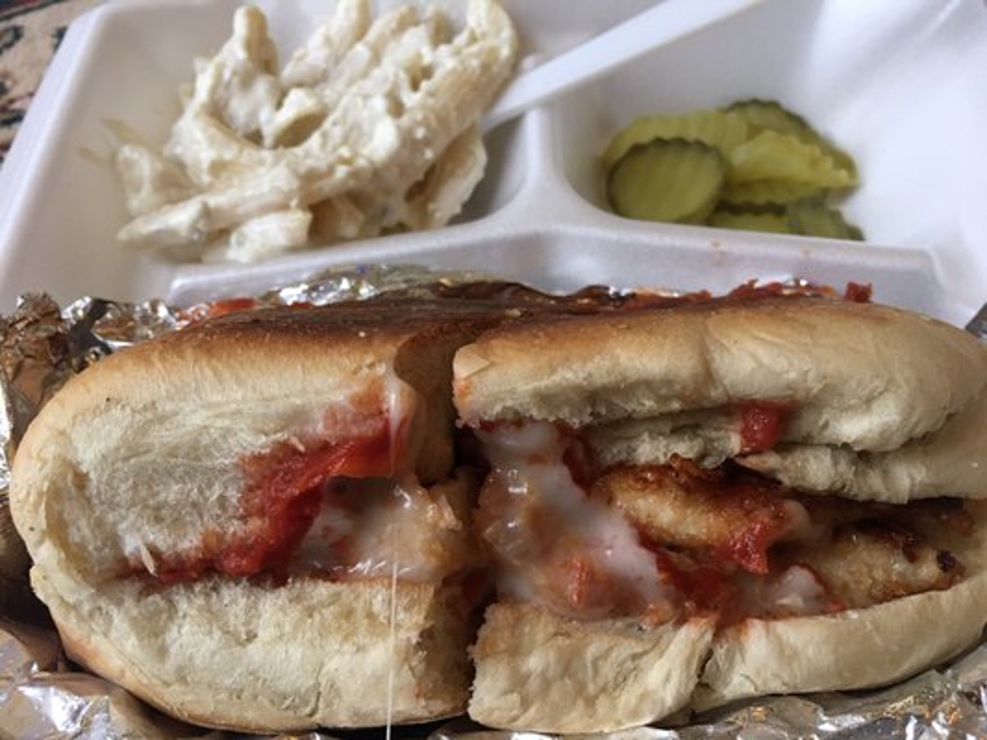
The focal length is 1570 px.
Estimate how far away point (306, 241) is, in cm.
37.9
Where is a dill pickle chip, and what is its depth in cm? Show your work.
Pixel: (680, 128)
Edges: (610, 143), (747, 124)
Span in the image = √((747 − 610)² + (143 − 124)²) = 138 px
True span ≈ 3.7 cm
Depth = focal length × true span ÷ span in the image = 1570 × 3.7 ÷ 138 = 42.1 cm
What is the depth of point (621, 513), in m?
0.265
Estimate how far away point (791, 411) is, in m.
0.259
